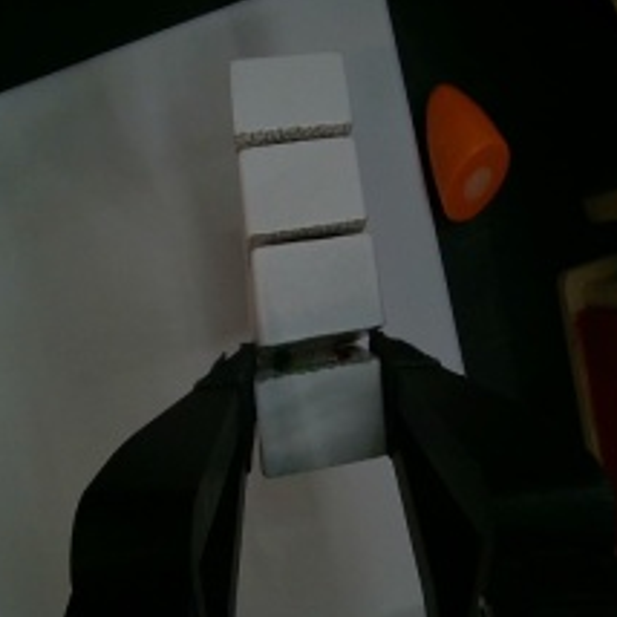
distance from camera to point (220, 50)?
~18.6 cm

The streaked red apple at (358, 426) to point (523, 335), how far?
No streaked red apple in view, so I can't say.

how far away is point (497, 335) from the camera in this shot
~20.4 cm

I need the actual distance from point (12, 416) to the orange wedge at (468, 139), not the on-screen one.
~20.2 cm

